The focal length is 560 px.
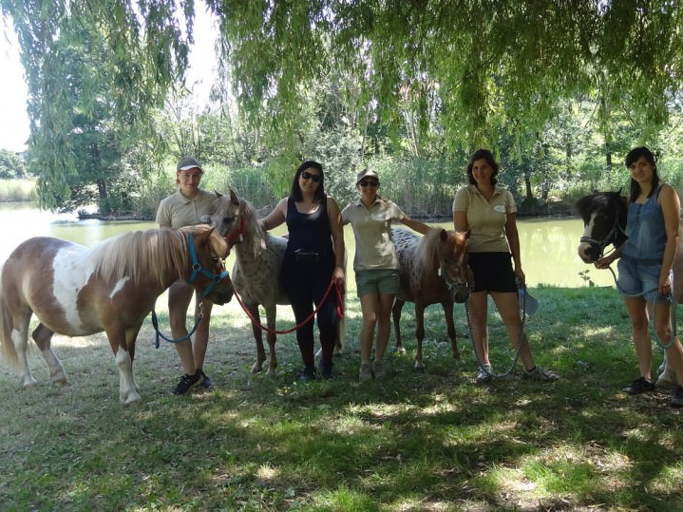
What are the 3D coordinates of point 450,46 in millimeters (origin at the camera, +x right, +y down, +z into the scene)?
(1120, -2146, 5675)

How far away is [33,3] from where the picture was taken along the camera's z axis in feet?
12.5

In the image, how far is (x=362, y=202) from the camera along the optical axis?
4.32 metres

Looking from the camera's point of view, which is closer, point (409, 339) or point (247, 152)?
point (409, 339)

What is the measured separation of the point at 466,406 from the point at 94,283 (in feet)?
9.00

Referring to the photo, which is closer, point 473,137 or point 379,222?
point 379,222

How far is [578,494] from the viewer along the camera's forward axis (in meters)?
2.60

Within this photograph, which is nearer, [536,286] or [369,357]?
[369,357]

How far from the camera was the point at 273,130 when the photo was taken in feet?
16.0

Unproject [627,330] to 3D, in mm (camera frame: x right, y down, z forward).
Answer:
(3064, 794, 5853)

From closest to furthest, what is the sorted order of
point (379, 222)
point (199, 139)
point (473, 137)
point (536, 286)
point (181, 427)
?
point (181, 427)
point (379, 222)
point (473, 137)
point (536, 286)
point (199, 139)

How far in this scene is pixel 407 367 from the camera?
4891mm

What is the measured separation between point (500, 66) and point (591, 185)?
18.3 metres

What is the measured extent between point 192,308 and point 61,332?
209 inches

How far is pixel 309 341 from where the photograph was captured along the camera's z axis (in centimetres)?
449

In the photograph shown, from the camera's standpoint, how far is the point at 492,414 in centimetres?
362

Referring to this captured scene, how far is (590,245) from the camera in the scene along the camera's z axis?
12.6 ft

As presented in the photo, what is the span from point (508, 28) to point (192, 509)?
14.5ft

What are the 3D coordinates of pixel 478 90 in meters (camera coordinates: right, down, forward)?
(1.31, -1.58, 5.29)

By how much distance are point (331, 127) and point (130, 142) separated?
21.0 metres

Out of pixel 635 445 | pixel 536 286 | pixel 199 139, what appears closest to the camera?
pixel 635 445

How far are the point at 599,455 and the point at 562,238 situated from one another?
588 inches

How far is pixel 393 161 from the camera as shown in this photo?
68.8 feet
